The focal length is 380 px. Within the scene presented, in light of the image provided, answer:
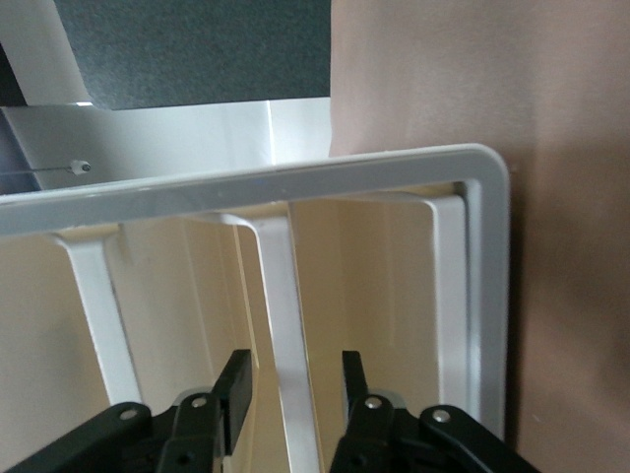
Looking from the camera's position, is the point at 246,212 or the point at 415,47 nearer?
the point at 246,212

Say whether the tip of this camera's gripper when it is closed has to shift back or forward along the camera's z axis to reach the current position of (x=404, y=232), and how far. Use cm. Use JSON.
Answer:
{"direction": "forward", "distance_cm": 3.8}

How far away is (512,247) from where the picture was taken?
6.08 inches

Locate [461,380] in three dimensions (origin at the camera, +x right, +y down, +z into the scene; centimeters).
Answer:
(6.0, 5.9, 16.0)

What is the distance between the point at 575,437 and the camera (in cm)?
12.8

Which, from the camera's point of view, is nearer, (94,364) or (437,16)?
(437,16)

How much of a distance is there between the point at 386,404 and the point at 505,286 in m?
0.068

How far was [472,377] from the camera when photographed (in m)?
0.157

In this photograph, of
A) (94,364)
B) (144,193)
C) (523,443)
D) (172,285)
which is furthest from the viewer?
(94,364)

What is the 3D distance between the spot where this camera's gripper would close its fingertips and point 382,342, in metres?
0.124

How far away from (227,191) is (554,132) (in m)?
0.110

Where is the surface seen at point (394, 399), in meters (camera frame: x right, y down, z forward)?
(0.047, 0.097, 0.233)

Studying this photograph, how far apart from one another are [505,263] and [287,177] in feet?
0.290

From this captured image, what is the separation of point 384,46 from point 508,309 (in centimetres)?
22.2

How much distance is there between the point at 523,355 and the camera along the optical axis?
15.3cm

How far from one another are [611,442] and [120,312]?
16.8cm

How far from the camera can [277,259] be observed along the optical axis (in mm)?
135

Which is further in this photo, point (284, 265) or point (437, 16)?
point (437, 16)

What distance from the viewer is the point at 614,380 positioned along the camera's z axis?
110 millimetres

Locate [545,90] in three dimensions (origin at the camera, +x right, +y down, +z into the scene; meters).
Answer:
(0.077, -0.051, 0.127)

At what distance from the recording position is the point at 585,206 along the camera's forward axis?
11.5 centimetres

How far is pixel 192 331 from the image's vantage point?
0.218 m

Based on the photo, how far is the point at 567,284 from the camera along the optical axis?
126 millimetres

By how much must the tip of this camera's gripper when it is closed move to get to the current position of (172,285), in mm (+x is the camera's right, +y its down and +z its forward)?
(-65, -39, 34)

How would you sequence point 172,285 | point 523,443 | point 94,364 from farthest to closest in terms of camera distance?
point 94,364, point 172,285, point 523,443

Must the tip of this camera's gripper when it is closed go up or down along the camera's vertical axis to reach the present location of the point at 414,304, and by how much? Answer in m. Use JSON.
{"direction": "up", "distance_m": 0.029}

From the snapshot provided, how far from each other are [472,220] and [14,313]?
0.688ft
